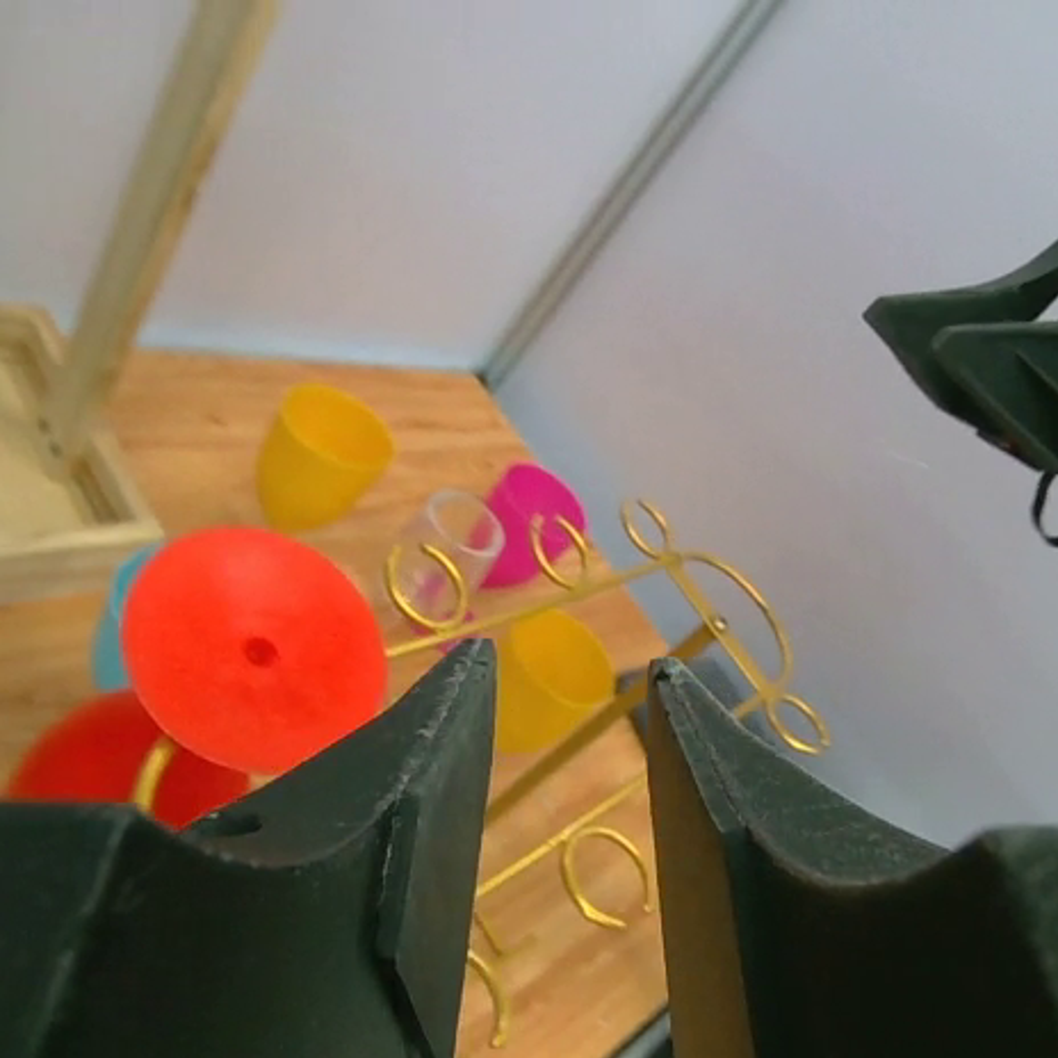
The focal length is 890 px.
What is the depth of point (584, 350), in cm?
110.3
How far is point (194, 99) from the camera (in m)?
0.490
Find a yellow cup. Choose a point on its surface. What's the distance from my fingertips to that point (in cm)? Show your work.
Where the fingertips would meet: pixel (565, 666), depth: about 14.9 cm
Yellow cup: pixel (295, 461), depth: about 60.1 cm
Ahead = object depth - fingertip depth = 60.1 - 14.9 = 45.2 cm
Right of the fingertips: about -18.5 cm
Down from the fingertips: about -8.2 cm
Total distance = sqrt(ahead^2 + right^2 + down^2) = sqrt(45.2^2 + (-18.5)^2 + (-8.2)^2) = 49.5 cm
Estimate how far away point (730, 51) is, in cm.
93.5
